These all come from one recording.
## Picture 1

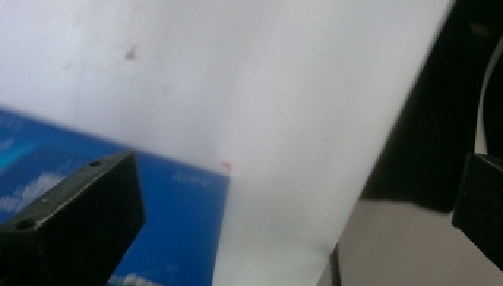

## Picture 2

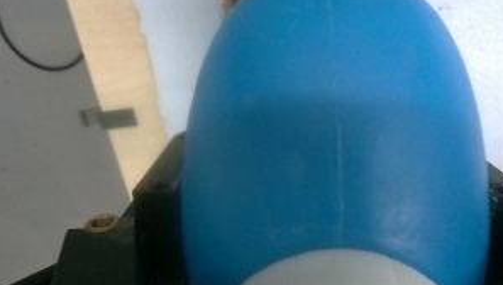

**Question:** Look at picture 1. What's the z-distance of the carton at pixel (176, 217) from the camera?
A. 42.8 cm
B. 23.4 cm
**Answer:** B. 23.4 cm

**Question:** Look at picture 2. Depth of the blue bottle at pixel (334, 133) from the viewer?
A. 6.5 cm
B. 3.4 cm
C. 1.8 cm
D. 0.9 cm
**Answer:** A. 6.5 cm

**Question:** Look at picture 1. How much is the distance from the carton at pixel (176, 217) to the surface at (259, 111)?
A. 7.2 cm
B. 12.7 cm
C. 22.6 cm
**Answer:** B. 12.7 cm

